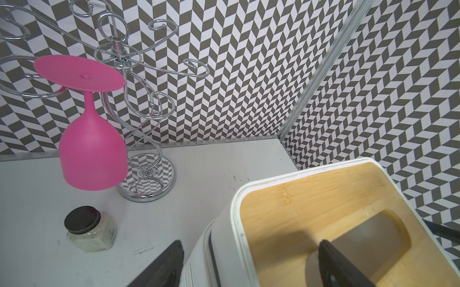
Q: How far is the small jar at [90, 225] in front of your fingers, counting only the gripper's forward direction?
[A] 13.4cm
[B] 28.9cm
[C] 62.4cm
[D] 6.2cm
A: A
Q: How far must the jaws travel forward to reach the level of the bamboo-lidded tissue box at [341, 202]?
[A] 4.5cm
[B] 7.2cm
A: A
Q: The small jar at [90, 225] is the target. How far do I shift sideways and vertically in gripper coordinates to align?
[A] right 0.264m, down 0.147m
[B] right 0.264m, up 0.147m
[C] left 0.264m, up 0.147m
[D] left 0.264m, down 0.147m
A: D
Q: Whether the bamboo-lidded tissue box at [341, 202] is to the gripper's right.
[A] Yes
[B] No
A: A
